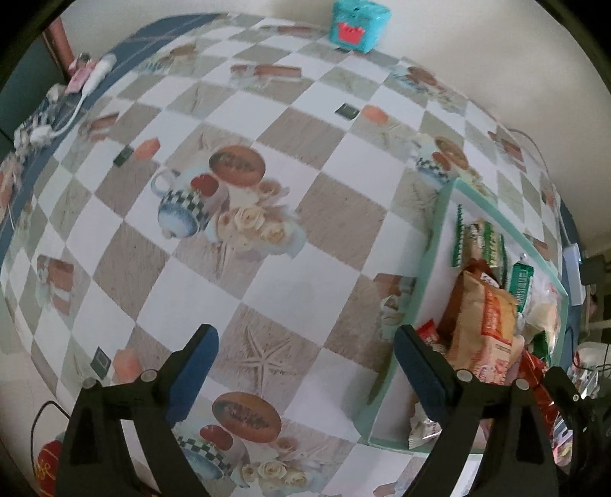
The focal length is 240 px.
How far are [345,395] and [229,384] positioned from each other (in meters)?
0.085

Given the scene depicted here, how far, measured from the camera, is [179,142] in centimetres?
18.3

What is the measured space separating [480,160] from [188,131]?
1.162 ft

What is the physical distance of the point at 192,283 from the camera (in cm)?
15.9

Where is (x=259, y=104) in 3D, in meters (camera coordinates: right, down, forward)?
(-0.047, -0.165, 0.201)

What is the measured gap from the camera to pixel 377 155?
0.661 feet

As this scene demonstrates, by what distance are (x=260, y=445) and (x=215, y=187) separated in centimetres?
20.9

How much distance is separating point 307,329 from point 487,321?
0.409 feet

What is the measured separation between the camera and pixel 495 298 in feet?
0.386

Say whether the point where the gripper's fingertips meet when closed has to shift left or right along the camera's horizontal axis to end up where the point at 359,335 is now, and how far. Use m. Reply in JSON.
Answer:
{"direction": "right", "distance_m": 0.041}

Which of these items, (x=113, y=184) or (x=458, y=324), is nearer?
(x=458, y=324)

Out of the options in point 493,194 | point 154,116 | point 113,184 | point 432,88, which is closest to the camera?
point 113,184

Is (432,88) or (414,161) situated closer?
(414,161)

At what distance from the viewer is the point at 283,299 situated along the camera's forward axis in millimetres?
164

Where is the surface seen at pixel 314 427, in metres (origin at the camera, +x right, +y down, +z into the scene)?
(0.008, 0.124, 0.146)

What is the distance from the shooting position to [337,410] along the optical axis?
0.494 feet

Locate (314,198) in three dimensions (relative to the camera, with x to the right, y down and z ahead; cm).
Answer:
(0.8, -5.2, 18.4)

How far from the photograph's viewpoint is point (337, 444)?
14.4 centimetres

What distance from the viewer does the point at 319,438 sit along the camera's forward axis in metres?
0.144

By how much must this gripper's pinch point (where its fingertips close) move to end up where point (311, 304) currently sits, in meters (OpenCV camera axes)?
(0.005, -0.005, 0.035)

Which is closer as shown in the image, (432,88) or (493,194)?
(493,194)

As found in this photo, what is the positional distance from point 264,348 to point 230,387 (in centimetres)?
4.0

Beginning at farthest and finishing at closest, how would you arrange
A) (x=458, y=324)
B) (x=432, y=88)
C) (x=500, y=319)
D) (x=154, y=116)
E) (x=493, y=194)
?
(x=432, y=88)
(x=493, y=194)
(x=154, y=116)
(x=458, y=324)
(x=500, y=319)

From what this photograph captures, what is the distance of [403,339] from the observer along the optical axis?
9.9 centimetres

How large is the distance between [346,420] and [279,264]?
0.132m

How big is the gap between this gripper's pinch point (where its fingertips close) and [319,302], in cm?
3.9

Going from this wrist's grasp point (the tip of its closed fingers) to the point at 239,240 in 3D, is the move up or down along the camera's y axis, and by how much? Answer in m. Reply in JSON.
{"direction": "up", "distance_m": 0.052}
